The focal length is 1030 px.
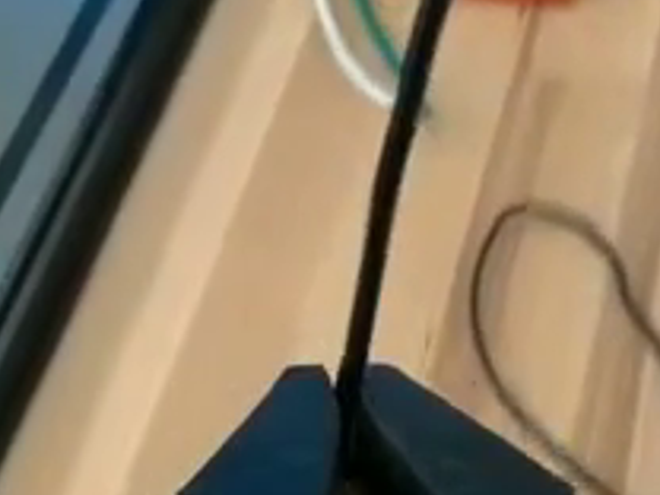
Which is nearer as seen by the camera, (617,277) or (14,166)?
(617,277)

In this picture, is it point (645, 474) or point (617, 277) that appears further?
point (617, 277)

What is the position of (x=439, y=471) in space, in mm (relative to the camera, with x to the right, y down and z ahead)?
(8, 17, 79)

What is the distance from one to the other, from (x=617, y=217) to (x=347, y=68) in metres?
0.120

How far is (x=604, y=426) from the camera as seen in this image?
10.55 inches

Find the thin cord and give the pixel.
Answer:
(356, 318)

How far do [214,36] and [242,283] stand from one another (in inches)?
5.05

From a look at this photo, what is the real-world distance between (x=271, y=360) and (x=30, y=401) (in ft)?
0.305

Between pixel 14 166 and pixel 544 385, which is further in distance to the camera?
pixel 14 166

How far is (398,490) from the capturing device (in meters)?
0.082

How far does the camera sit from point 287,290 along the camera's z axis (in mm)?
333

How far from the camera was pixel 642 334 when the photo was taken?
27.8 cm

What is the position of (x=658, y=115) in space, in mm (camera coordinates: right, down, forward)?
(96, -39, 313)

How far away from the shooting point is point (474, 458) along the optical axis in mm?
82

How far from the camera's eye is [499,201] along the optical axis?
0.319 metres

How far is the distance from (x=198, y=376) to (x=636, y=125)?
154 millimetres

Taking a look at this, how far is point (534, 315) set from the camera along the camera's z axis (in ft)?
0.961

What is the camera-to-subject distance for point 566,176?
0.314 m
